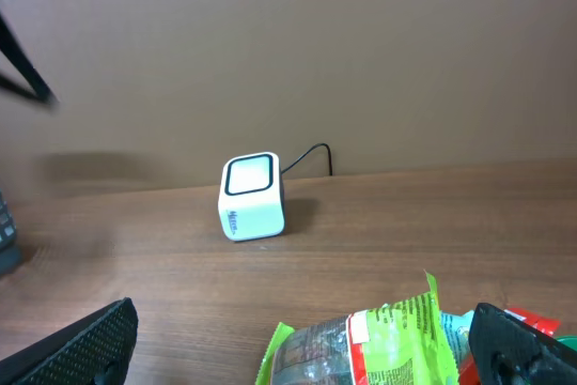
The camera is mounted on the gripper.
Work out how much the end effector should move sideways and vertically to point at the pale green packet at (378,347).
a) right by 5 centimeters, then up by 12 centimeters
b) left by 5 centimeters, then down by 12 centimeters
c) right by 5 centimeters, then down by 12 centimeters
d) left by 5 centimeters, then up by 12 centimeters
c
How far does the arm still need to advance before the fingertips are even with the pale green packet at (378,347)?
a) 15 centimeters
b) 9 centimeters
b
